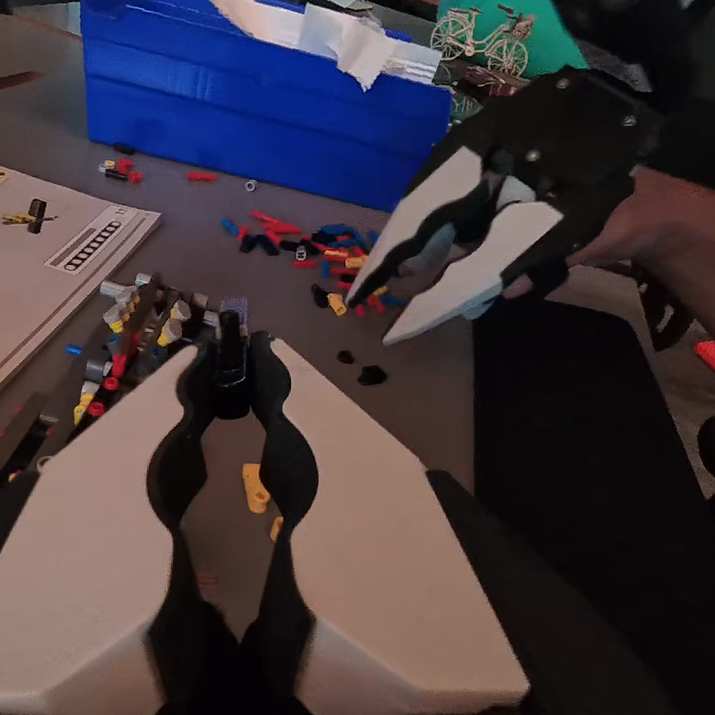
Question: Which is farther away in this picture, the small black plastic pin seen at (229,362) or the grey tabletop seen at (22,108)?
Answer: The grey tabletop is the more distant one.

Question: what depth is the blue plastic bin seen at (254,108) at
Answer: 0.474 meters.

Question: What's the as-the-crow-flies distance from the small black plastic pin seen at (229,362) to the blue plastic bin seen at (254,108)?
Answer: Looks like 0.396 meters.

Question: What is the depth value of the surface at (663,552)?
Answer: Close to 0.263 meters.

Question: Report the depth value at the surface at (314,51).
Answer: About 0.467 meters.

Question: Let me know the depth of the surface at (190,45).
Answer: The surface at (190,45) sits about 0.440 meters away.

